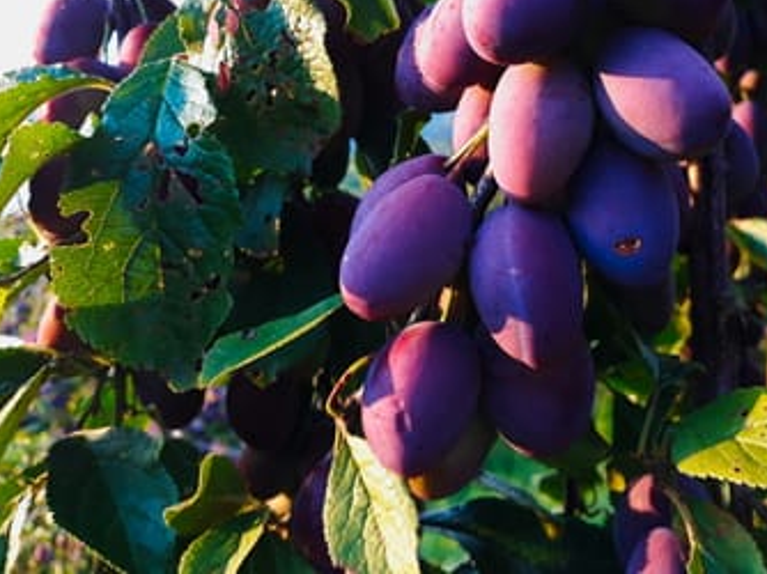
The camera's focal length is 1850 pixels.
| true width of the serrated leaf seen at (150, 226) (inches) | 1.8 |
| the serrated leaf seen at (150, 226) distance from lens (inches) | 19.2 |
